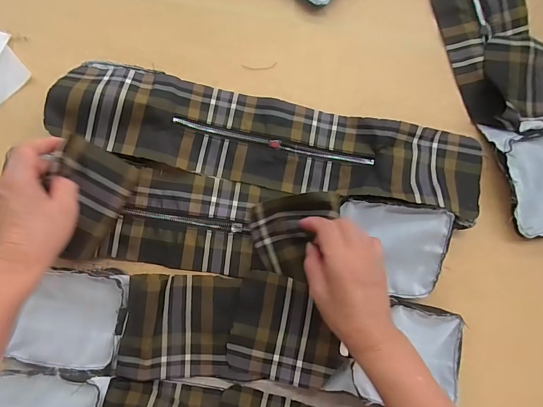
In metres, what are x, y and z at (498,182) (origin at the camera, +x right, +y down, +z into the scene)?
(0.285, -0.027, 0.463)

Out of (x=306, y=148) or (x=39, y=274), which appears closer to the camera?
(x=39, y=274)

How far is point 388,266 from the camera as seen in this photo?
0.44 m

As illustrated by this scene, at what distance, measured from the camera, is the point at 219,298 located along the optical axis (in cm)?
41.6

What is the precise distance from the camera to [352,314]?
33.4 centimetres

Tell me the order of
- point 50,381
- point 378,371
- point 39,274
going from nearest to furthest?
point 39,274
point 378,371
point 50,381

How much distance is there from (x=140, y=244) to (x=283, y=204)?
184 millimetres

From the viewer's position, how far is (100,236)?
378mm

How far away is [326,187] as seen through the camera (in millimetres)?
458

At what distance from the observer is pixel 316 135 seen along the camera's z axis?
462 mm

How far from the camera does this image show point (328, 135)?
46.4 centimetres

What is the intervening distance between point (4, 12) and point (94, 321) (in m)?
0.43

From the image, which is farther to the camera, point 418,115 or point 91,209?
point 418,115

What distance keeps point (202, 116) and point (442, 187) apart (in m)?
0.31

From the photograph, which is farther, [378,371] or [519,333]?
[519,333]

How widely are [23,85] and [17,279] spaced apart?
297 mm

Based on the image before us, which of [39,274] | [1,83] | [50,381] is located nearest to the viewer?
[39,274]

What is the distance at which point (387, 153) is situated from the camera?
45.4 cm

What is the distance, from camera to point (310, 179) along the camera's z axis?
457mm

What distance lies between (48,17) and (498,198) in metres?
0.65

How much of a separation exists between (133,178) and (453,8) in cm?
48.7

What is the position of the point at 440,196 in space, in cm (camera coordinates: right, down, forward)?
(20.2, -0.8, 43.6)

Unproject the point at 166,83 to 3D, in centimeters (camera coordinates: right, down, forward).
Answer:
(-13.4, -15.3, 43.3)
